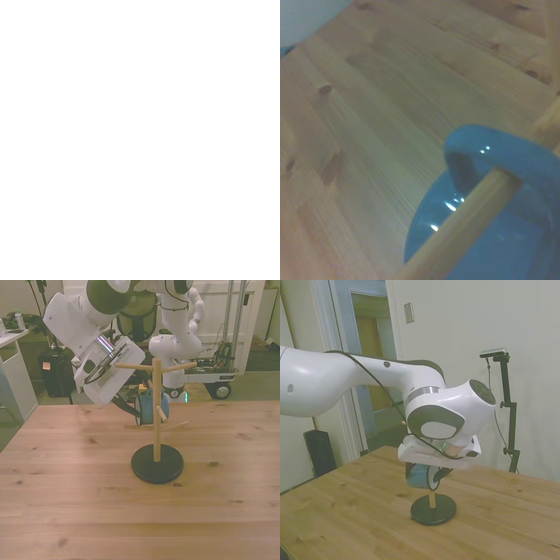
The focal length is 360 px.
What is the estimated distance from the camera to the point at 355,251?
38.5 cm

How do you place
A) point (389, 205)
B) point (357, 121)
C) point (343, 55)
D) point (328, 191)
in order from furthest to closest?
point (343, 55), point (357, 121), point (328, 191), point (389, 205)

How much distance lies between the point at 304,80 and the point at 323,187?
25.1cm

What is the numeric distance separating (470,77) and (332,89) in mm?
235

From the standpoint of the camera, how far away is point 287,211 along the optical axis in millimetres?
463

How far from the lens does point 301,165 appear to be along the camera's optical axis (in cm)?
50.3

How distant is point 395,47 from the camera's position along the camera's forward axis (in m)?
0.576

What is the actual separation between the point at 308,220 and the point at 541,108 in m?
0.302

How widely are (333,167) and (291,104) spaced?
0.189 meters

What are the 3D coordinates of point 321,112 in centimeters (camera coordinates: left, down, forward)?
(15.1, -4.2, 55.6)

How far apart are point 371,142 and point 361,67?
0.163 metres

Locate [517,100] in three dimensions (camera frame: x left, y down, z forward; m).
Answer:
(-0.113, -0.046, 0.414)

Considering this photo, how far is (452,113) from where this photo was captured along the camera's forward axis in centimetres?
44.4

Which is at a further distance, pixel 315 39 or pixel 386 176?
pixel 315 39

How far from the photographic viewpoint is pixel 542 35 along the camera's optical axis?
458mm

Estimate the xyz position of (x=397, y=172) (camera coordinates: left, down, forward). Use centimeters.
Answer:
(2.6, 3.8, 42.4)

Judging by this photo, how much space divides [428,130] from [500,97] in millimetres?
95

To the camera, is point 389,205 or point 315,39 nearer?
point 389,205

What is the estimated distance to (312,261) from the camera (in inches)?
15.78

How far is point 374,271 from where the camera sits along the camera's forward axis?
14.27 inches

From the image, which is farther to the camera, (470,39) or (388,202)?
(470,39)

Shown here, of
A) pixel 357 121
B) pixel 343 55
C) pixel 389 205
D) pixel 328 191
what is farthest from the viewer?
pixel 343 55

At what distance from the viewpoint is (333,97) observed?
56.7 centimetres
